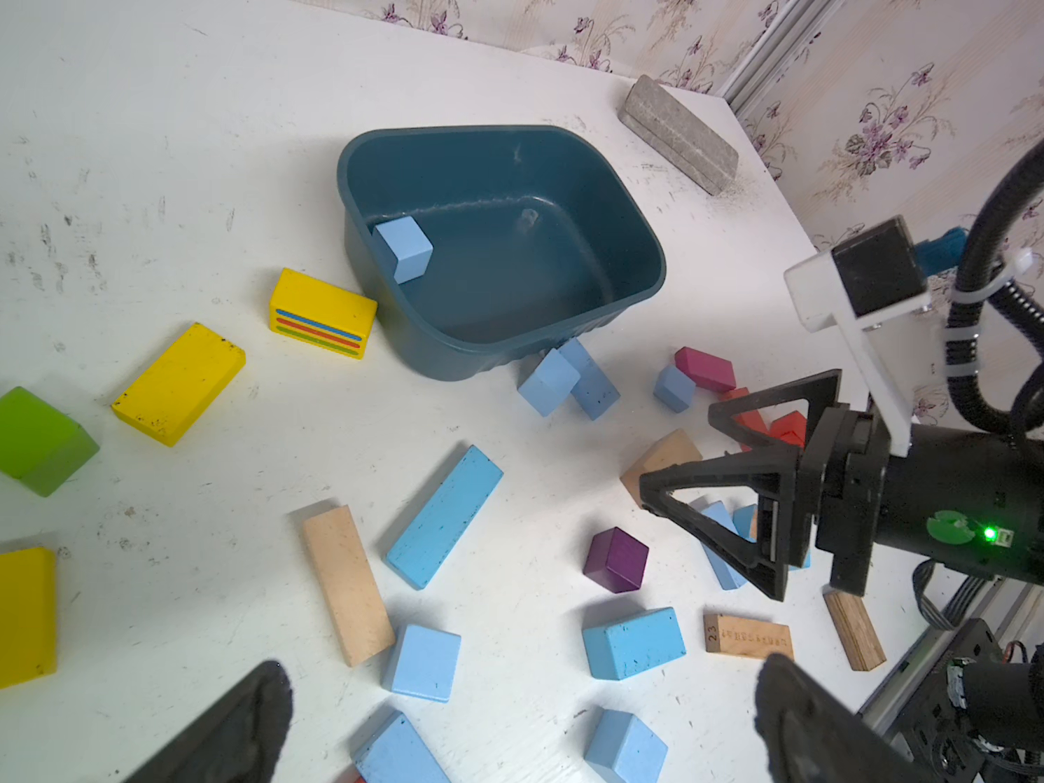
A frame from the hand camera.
Prompt: Which horizontal direction in the image must a gripper holding the block seen at (18, 435) go to deliver it to the blue cube seen at (419, 672), left or right?
Response: right

Prompt: Which direction, left or right from the camera's perspective, does the blue cube seen at (419, 672) travel if someone pushes it directly toward the block seen at (18, 435)?
Response: left

